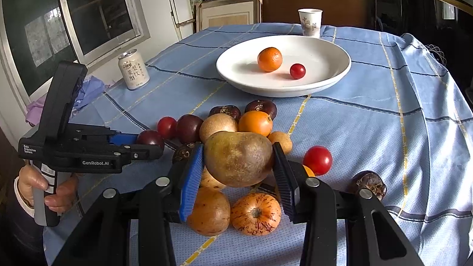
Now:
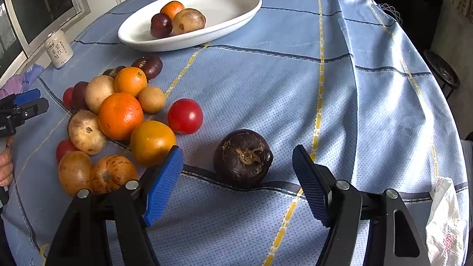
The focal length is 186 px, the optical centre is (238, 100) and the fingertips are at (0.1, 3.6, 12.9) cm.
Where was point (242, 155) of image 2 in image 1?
[369, 189]
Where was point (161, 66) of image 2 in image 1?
[276, 111]
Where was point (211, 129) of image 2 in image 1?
[334, 171]
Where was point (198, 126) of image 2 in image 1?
[329, 168]
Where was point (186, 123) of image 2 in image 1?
[322, 166]
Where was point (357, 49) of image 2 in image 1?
[423, 102]
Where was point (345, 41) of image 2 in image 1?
[415, 96]
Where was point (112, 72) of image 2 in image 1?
[224, 111]
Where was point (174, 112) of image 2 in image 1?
[311, 157]
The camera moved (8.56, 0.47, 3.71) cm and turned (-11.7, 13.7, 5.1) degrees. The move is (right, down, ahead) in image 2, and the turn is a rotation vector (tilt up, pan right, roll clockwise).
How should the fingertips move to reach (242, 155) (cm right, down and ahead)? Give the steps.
In image 1: (369, 189)
Lens distortion: too large to triangulate
Depth ~ 11.7 cm
Right of the camera = (x - centre x) * depth / focal length = (242 - 238) * 11.7 / 186 = 0.3 cm
Down from the camera = (y - centre y) * depth / focal length = (155 - 100) * 11.7 / 186 = 3.5 cm
From the fingertips = (right, down, depth) - fingertips = (0.3, 3.5, 11.7) - (0.1, 3.6, 12.9) = (0.2, -0.1, -1.2) cm
Between the fingers? yes
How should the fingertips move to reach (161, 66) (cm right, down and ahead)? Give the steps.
In image 1: (276, 111)
Lens distortion: too large to triangulate
Depth ~ 21.4 cm
Right of the camera ~ -9.5 cm
Down from the camera ~ -4.2 cm
From the fingertips = (right, down, depth) - fingertips = (-9.5, -4.2, 21.4) - (0.1, 3.6, 12.9) = (-9.6, -7.8, 8.5) cm
Between the fingers? no
